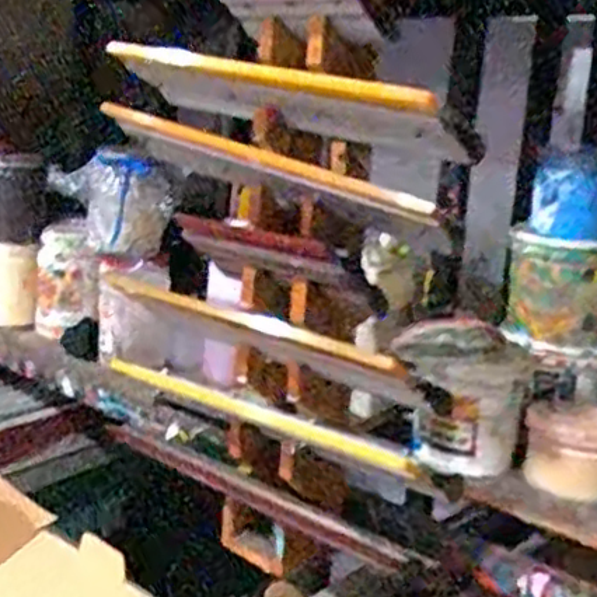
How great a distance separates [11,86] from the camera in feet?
3.916

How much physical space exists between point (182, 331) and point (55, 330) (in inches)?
8.80

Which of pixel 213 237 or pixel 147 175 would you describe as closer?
pixel 213 237

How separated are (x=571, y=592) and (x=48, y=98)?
0.902m

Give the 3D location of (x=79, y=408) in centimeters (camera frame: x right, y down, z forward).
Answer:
(-29.7, 14.8, 115.3)

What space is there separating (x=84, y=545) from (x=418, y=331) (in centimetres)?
45.8

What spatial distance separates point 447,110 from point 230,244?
0.322 metres

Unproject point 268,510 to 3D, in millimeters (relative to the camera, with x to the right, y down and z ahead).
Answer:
(-31, 205, 855)

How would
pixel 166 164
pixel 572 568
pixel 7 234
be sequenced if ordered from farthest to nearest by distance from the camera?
pixel 7 234 → pixel 166 164 → pixel 572 568

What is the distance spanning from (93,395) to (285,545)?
16.07 inches

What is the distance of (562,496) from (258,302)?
36.2cm

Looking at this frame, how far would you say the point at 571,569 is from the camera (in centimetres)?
79.2

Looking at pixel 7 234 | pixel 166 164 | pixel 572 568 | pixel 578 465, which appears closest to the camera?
pixel 572 568

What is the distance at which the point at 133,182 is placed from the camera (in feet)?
3.685

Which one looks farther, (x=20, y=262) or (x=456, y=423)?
(x=20, y=262)

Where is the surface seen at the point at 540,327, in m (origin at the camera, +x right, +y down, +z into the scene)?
(0.265, 0.030, 0.982)

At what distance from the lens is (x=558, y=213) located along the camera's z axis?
97.8cm

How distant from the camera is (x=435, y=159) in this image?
98.8 centimetres

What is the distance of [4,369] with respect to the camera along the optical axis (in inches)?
50.06

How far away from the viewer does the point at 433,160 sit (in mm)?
989

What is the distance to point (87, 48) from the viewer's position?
111.3 centimetres

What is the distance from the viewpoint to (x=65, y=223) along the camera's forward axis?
121.8cm

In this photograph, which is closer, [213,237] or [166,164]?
[213,237]
